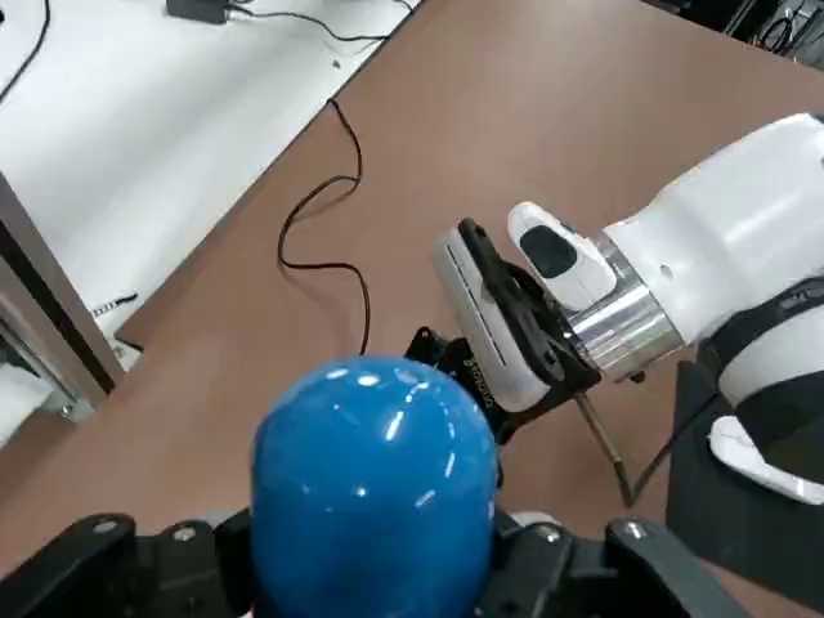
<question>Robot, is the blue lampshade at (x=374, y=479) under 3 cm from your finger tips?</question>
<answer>no</answer>
